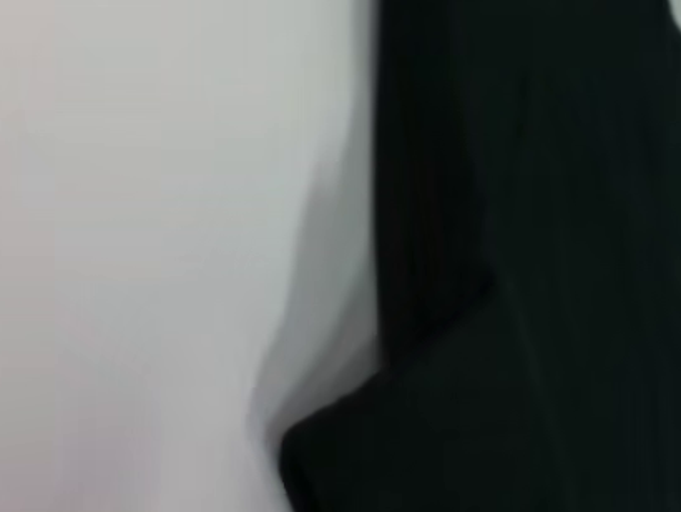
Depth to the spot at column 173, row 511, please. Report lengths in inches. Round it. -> 7 inches
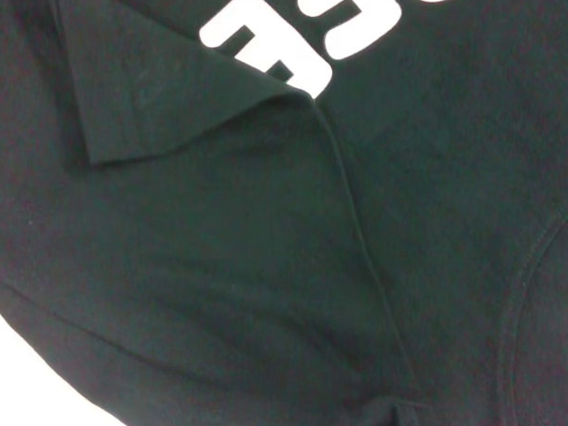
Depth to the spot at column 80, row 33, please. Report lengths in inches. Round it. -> 9 inches
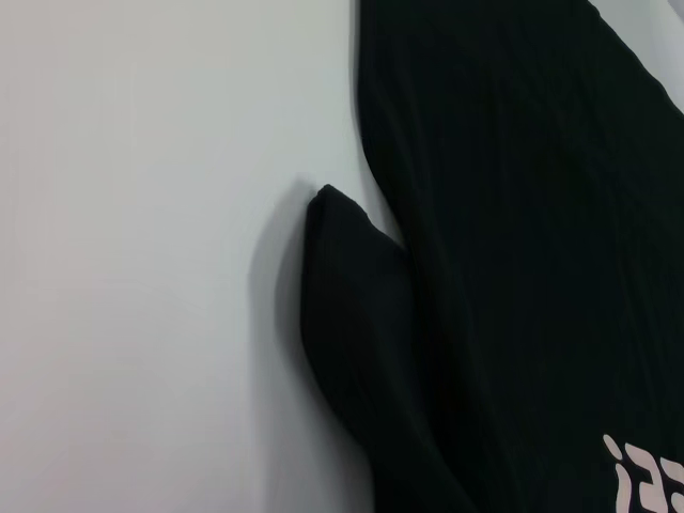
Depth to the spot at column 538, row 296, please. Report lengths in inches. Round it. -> 13 inches
